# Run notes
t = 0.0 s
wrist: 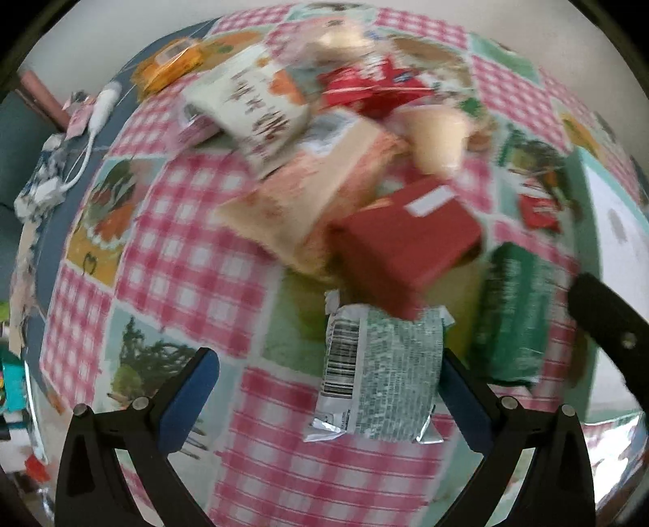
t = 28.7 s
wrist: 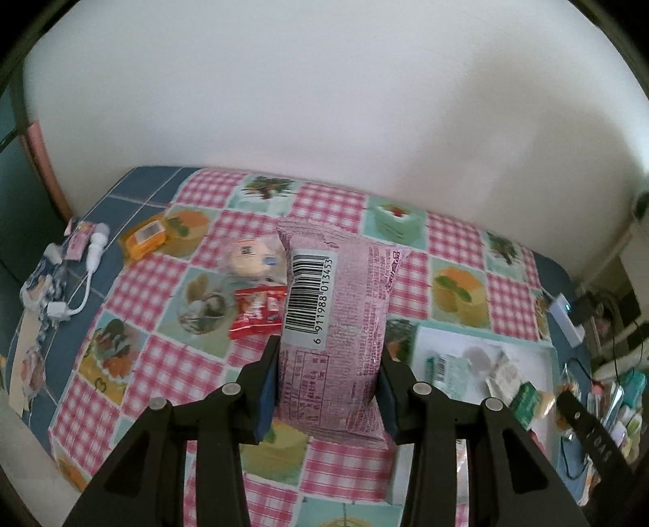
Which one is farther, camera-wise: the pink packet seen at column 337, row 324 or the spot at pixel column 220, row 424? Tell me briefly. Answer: Farther: the pink packet seen at column 337, row 324
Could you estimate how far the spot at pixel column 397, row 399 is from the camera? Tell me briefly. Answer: Somewhere near 7.1 centimetres.
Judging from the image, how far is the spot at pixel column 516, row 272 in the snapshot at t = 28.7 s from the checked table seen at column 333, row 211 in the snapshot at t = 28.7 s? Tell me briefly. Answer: About 37.8 centimetres, straight-line.
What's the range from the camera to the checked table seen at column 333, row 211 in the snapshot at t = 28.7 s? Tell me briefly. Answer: Maybe 41.2 centimetres.
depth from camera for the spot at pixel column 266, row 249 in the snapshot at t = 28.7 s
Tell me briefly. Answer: Estimated at 32.0 centimetres.
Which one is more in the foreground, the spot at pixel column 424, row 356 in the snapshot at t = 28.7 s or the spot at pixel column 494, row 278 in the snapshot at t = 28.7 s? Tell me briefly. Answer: The spot at pixel column 424, row 356 in the snapshot at t = 28.7 s is closer.
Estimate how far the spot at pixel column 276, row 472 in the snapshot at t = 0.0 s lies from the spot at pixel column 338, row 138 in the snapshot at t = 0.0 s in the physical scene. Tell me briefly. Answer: Best guess: 17.6 centimetres.
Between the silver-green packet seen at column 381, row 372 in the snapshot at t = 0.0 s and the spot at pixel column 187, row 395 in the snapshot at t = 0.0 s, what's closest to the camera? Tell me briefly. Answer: The spot at pixel column 187, row 395 in the snapshot at t = 0.0 s is closer.
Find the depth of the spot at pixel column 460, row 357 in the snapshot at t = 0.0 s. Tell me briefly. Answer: Close to 11.4 centimetres.
